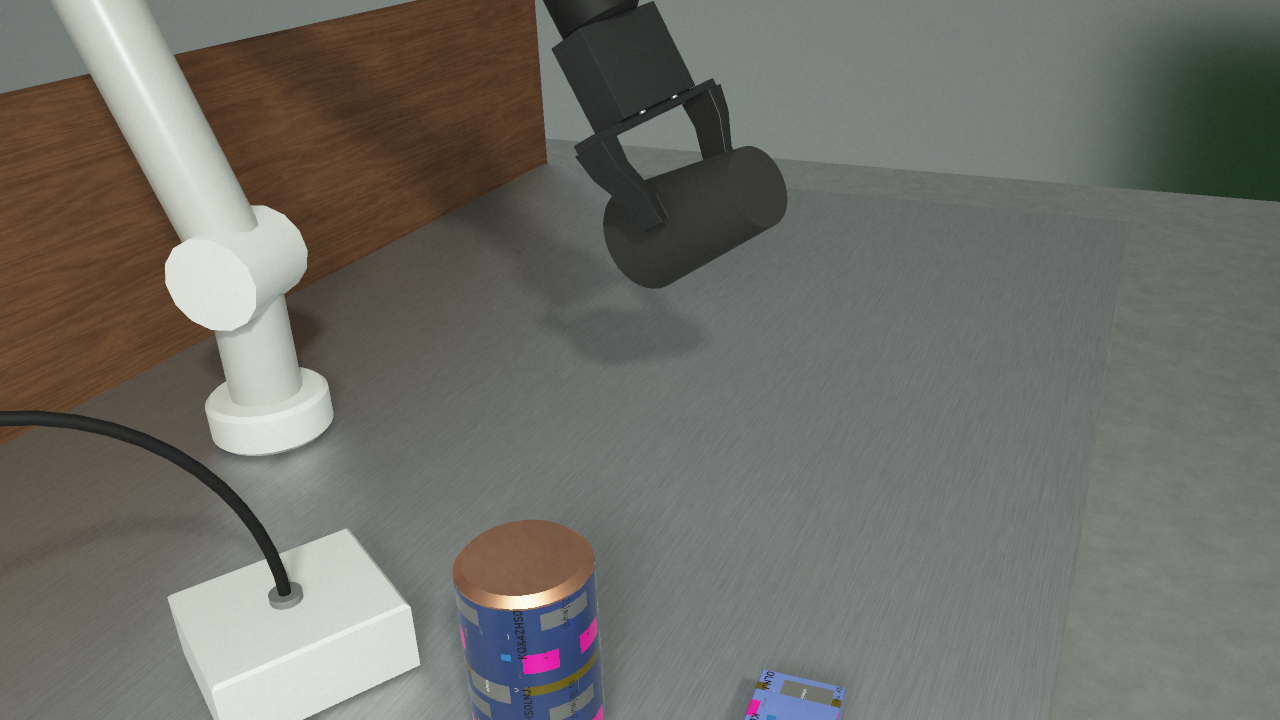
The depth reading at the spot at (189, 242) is 74.1 cm.
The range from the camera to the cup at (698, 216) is 66.0 cm.
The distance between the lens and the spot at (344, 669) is 56.3 cm.
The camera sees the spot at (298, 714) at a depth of 55.5 cm.
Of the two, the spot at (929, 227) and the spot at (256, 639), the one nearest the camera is the spot at (256, 639).
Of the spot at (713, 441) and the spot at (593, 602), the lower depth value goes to the spot at (593, 602).
